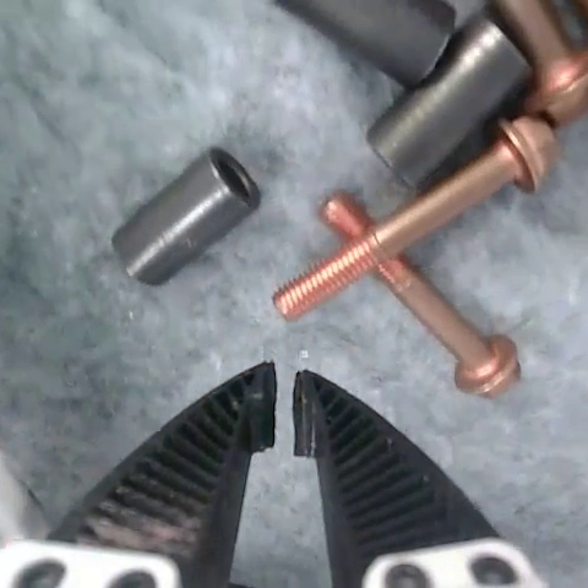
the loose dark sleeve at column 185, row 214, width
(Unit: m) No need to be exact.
0.02 meters

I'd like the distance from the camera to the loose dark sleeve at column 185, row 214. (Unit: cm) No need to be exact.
13 centimeters

